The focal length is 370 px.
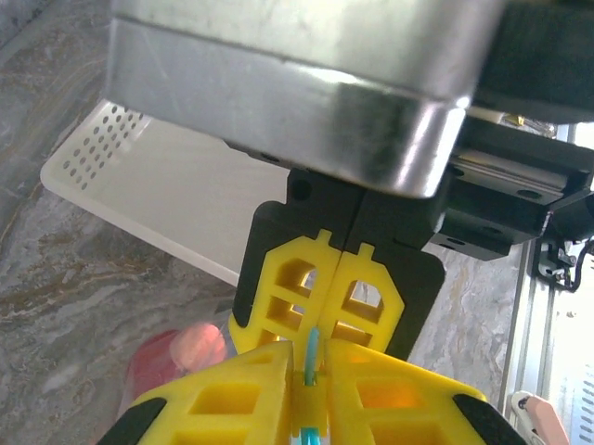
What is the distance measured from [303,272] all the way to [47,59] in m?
0.505

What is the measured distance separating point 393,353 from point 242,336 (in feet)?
0.141

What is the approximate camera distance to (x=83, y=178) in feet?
1.215

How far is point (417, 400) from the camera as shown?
6.5cm

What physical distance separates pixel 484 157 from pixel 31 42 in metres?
0.558

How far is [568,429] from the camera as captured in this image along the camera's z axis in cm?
43.3

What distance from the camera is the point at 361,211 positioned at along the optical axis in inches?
3.62

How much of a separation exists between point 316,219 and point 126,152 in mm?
395

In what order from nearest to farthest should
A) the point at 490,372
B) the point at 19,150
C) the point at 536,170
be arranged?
the point at 536,170, the point at 19,150, the point at 490,372

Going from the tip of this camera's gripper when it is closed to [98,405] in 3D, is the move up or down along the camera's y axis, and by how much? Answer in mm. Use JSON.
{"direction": "down", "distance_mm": 137}

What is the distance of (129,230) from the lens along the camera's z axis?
0.317 metres

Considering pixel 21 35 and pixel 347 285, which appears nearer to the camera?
pixel 347 285

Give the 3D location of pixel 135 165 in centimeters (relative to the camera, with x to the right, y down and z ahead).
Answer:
(-19.3, -6.7, 42.0)

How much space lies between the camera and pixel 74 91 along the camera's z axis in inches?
17.16

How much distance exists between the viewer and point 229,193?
0.434 metres

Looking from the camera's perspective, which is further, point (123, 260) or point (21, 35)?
point (21, 35)

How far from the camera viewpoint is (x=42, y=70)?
43.5 cm

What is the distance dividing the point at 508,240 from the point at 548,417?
0.395 meters

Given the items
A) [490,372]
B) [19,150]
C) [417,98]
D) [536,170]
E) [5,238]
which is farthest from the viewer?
[490,372]

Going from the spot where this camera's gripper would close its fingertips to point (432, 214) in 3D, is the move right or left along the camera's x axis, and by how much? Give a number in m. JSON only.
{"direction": "right", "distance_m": 0.030}

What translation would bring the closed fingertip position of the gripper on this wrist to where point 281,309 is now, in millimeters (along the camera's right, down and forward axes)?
(-7, -9, 15)

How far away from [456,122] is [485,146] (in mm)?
62

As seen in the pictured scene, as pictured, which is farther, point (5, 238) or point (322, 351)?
point (5, 238)

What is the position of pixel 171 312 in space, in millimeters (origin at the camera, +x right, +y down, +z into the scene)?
(-136, 94, 379)

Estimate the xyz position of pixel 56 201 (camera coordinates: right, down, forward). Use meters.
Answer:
(-0.265, -0.023, 0.389)

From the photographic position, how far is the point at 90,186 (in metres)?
0.398

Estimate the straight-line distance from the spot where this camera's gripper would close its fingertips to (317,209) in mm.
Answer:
39
